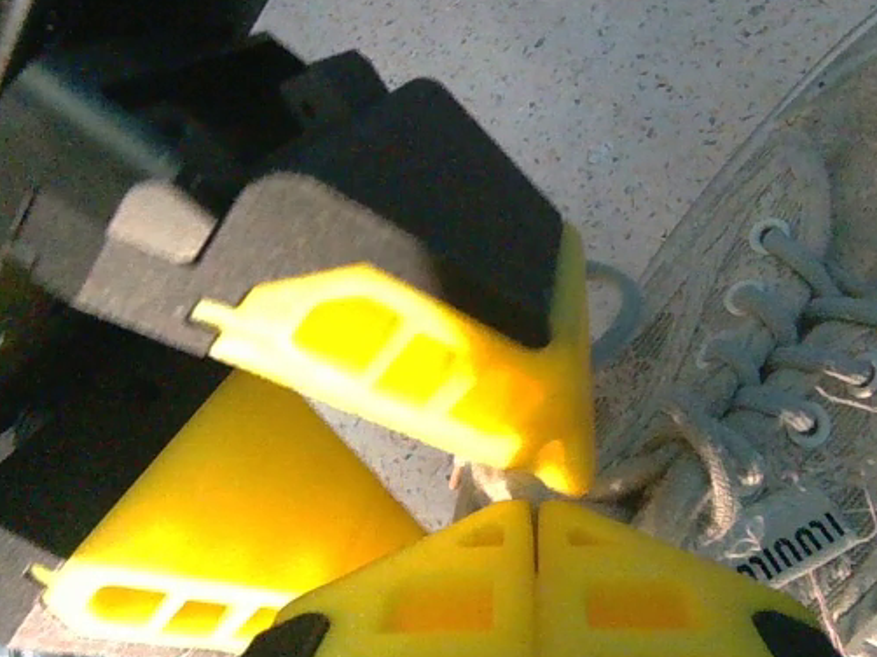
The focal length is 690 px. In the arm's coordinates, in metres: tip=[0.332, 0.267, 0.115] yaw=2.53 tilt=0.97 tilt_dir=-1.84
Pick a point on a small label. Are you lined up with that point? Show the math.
Small label: pixel (788, 544)
Going straight down, the gripper lands at: (719, 565)
Offset right in the image ~ 0.025 m
Offset up in the image ~ 0.001 m
Image right, in the arm's axes = (cos(yaw), sin(yaw)) = (cos(2.53), sin(2.53)) = (-0.819, 0.574)
Image up, in the arm's axes = (-sin(yaw), cos(yaw)) = (-0.574, -0.819)
Move = offset right * image right + offset up * image up = 0.025 * (-0.819, 0.574) + 0.001 * (-0.574, -0.819) = (-0.021, 0.014) m
Goal = tip + move = (0.332, 0.267) + (-0.021, 0.014) = (0.311, 0.281) m
Length of the move = sqrt((-0.021)**2 + 0.014**2) = 0.025 m
Lined up (within 0.02 m)? 0.025 >= 0.02, so no
